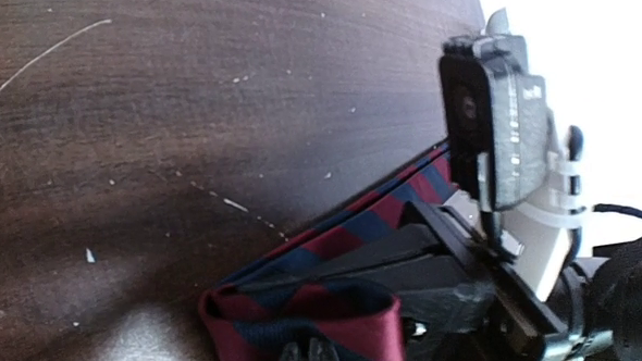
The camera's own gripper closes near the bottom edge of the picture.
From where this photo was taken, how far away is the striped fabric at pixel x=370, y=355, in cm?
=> 8.5 cm
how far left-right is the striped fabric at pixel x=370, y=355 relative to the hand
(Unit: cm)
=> Right by 1.6 cm
